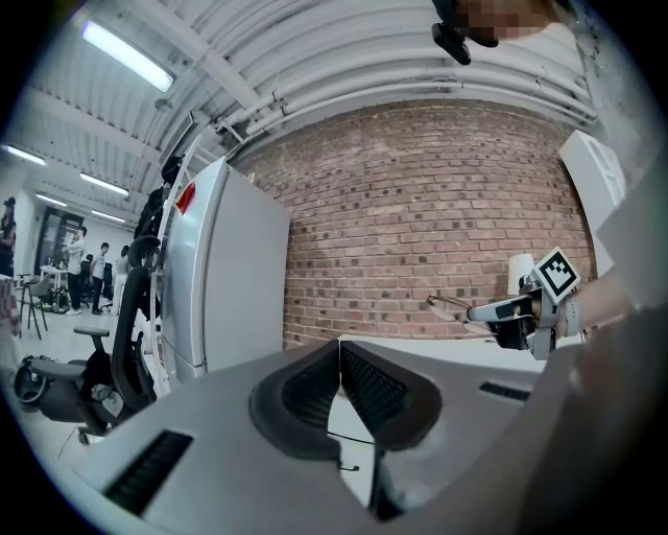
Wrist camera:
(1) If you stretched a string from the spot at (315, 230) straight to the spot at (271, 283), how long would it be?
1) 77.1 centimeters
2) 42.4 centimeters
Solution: 2) 42.4 centimeters
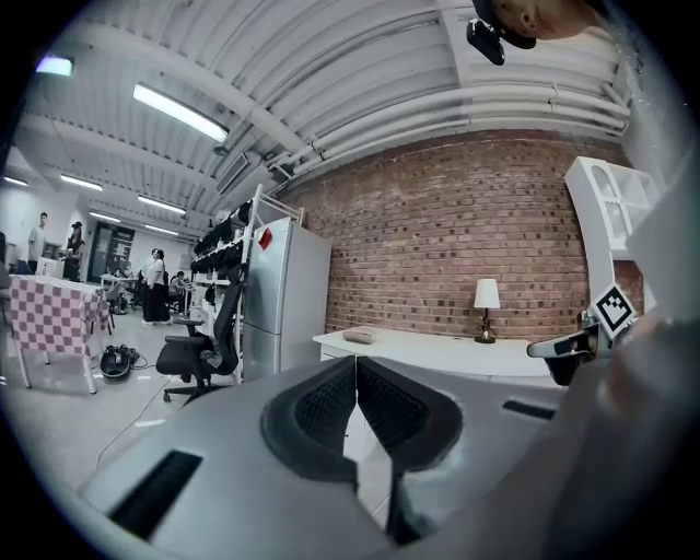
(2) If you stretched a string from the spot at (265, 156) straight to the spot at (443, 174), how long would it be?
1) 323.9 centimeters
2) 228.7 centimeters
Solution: 2) 228.7 centimeters
